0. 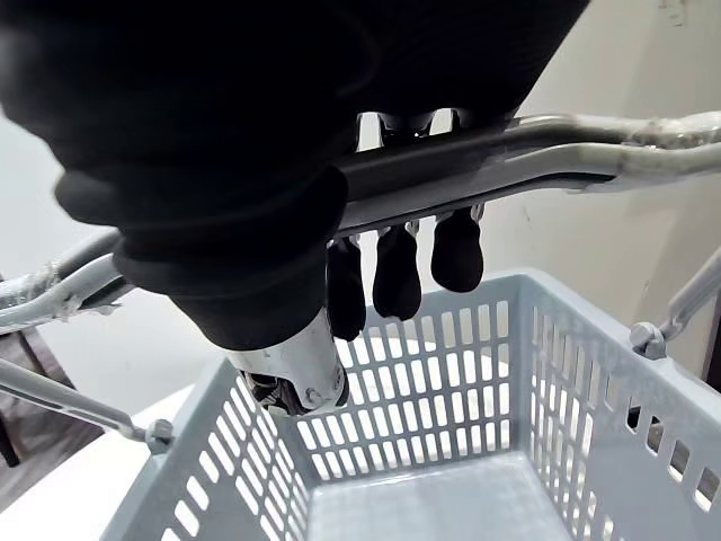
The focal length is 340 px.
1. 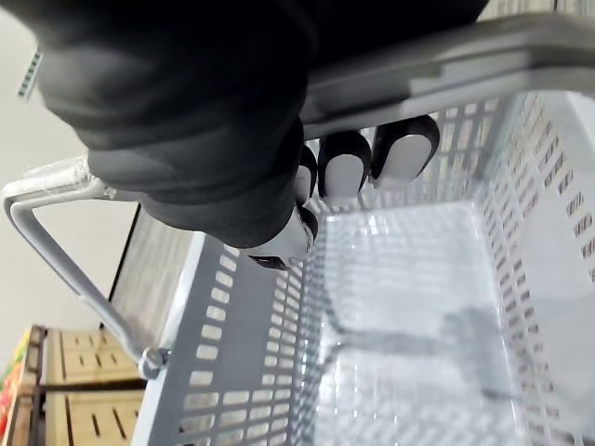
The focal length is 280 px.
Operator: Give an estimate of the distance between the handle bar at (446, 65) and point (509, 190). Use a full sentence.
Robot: The distance of the handle bar at (446, 65) from point (509, 190) is about 23.1 cm.
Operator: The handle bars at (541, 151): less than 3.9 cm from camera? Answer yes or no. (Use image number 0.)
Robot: No.
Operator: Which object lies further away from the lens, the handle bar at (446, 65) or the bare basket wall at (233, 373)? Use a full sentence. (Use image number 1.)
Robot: Seen from the camera, of the handle bar at (446, 65) and the bare basket wall at (233, 373) the further one is the bare basket wall.
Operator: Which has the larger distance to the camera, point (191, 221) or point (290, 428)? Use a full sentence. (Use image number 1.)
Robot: Seen from the camera, of point (191, 221) and point (290, 428) the further one is point (290, 428).
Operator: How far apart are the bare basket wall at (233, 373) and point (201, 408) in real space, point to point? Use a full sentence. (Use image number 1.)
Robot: Measured in 3D, the distance from the bare basket wall at (233, 373) to point (201, 408) is 3.6 cm.
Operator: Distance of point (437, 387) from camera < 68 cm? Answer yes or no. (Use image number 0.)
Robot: Yes.
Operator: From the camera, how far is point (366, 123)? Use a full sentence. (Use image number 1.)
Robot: In camera coordinates, point (366, 123) has a depth of 7.9 cm.
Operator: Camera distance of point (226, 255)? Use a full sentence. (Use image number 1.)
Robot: From the lens, point (226, 255) is about 23.9 cm away.
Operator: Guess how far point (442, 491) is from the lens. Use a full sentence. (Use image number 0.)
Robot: Point (442, 491) sits 31.9 cm from the camera.
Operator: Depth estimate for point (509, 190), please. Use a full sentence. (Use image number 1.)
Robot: The depth of point (509, 190) is 23.7 cm.
